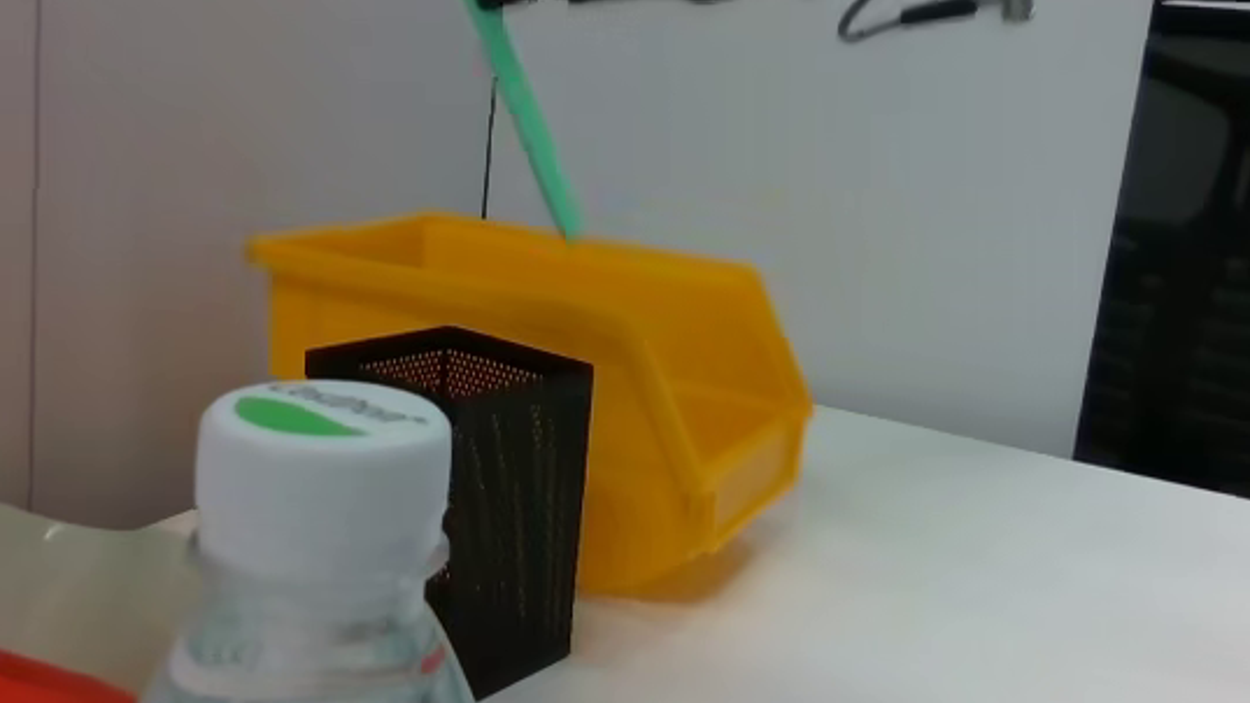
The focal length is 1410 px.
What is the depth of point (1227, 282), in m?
1.630
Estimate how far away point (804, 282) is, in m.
0.908
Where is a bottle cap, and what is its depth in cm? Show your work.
Position in the image: (322, 476)
Edge pixels: (196, 481), (448, 481)
Apparent span = 448 − 196 = 252 px
Actual span ≈ 3.1 cm
Distance = focal length × actual span / apparent span = 1410 × 3.1 / 252 = 17.3 cm
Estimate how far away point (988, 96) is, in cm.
85.0
